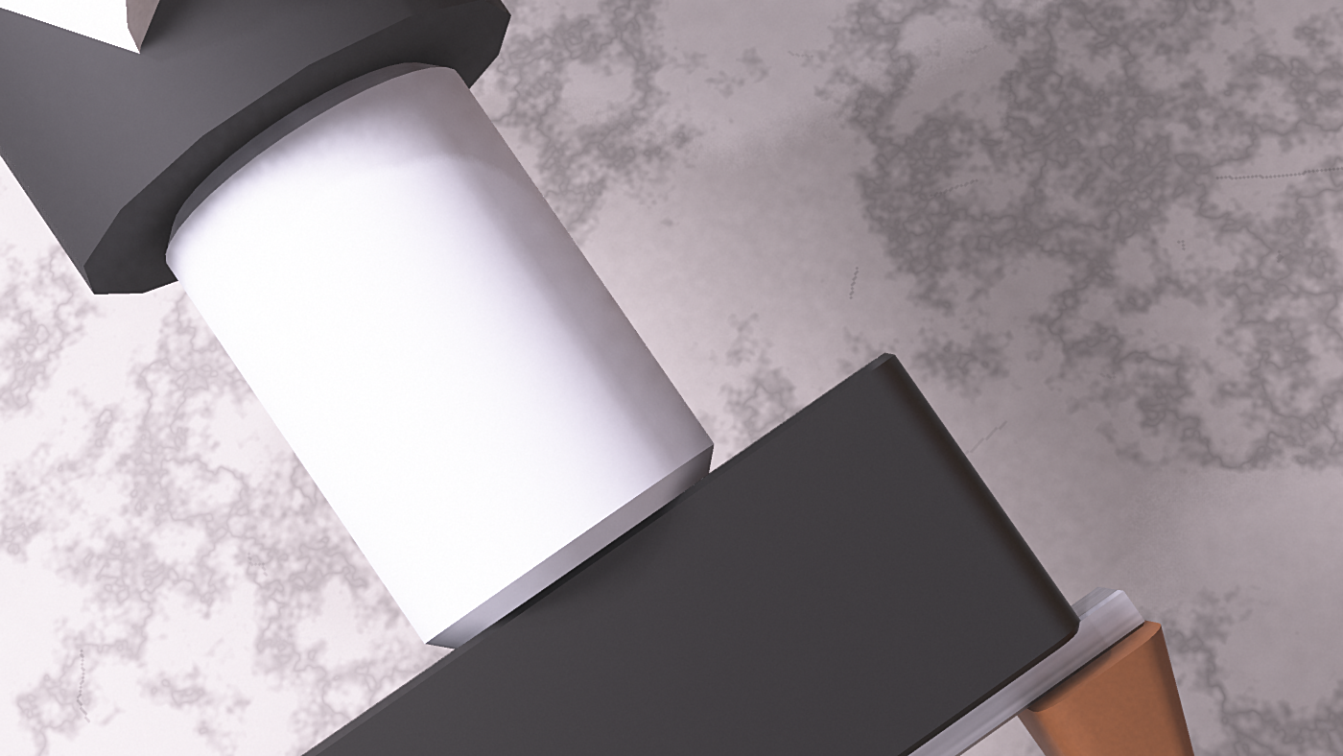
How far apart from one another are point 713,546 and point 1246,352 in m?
0.19

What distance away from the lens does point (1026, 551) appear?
25.0cm

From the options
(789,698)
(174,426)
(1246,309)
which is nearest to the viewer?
(789,698)

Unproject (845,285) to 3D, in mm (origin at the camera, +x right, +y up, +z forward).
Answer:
(39, 21, 420)

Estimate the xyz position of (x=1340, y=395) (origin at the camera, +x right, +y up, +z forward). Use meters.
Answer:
(0.139, -0.004, 0.394)

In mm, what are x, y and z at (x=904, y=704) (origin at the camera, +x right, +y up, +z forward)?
(30, -43, 246)

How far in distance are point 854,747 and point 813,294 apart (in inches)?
7.36

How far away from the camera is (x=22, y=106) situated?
0.24m

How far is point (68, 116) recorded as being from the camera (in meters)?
0.24

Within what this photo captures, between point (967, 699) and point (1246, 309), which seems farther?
point (1246, 309)

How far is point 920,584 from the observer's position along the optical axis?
0.812 ft

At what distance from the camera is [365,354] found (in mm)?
242

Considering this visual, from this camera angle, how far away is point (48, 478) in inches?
17.23

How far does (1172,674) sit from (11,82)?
0.17 m

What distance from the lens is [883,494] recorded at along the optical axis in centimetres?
24.8

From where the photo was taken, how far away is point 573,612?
0.25 meters

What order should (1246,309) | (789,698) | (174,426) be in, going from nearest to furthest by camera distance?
(789,698) → (1246,309) → (174,426)

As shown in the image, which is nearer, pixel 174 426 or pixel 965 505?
pixel 965 505

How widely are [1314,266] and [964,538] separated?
189 millimetres

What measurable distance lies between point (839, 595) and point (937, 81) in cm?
21.1

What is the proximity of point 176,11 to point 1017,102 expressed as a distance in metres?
0.24

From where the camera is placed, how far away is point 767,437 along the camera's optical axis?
24.9 centimetres
